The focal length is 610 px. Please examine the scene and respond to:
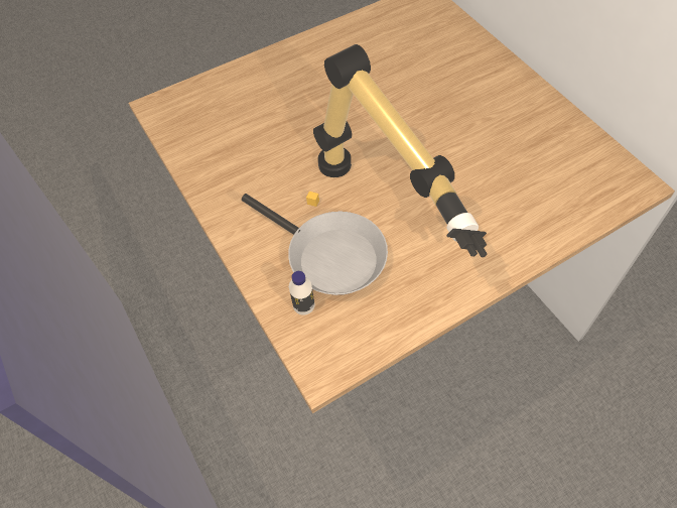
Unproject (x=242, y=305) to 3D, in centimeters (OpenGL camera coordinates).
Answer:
(-39.1, -21.1, -251.0)

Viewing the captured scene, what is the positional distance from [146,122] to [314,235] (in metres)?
0.654

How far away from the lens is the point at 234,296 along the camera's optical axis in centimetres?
253.5

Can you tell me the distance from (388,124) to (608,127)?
2.463 ft

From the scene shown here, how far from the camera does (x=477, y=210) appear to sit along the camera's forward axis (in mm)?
1587

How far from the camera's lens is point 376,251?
1.520 meters

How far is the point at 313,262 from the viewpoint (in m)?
1.516

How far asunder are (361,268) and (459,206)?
0.316m

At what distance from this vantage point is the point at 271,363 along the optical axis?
93.23 inches

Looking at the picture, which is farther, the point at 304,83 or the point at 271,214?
the point at 304,83

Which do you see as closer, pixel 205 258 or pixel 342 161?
pixel 342 161

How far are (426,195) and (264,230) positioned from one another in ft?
1.469

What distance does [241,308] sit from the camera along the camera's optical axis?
250.3cm

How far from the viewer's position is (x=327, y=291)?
1470 mm

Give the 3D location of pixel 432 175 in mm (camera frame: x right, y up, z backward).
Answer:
(207, 171, -1342)

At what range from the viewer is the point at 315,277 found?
1.493 m

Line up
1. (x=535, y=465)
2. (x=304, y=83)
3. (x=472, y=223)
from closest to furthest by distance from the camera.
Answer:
(x=472, y=223) → (x=304, y=83) → (x=535, y=465)
